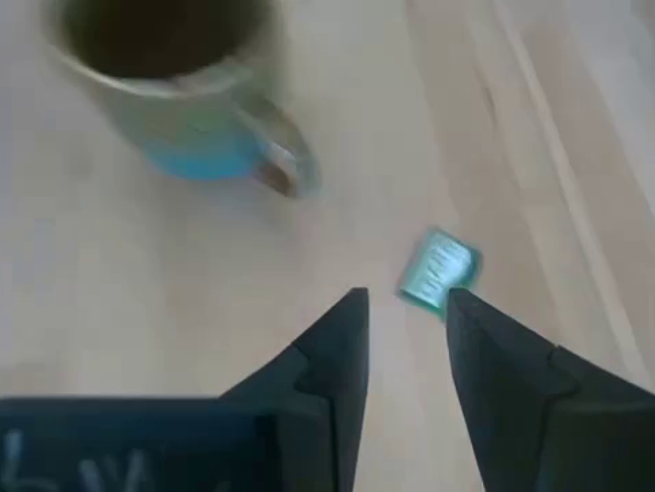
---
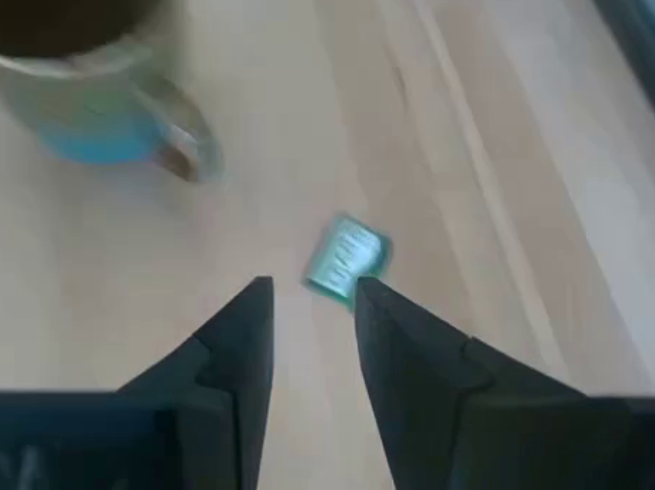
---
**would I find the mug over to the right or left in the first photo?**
Left.

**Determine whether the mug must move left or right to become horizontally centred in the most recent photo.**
Right.

